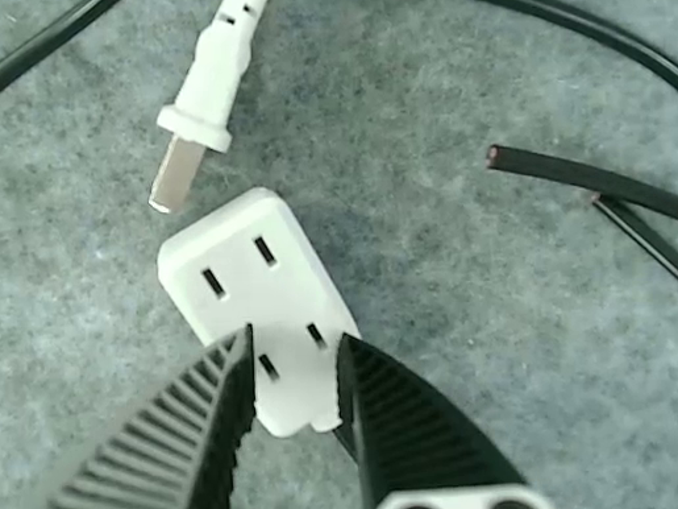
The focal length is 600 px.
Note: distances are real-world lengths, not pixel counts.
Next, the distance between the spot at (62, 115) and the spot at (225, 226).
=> 37 millimeters
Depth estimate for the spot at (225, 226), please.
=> 106 millimeters
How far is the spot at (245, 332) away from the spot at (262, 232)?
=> 19 millimeters
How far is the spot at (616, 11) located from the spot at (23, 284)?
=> 125 millimeters
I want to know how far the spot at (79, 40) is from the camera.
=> 104 millimeters
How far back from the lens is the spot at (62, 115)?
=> 107 millimeters
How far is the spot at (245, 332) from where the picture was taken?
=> 110 millimeters
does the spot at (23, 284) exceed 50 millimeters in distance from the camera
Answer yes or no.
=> yes
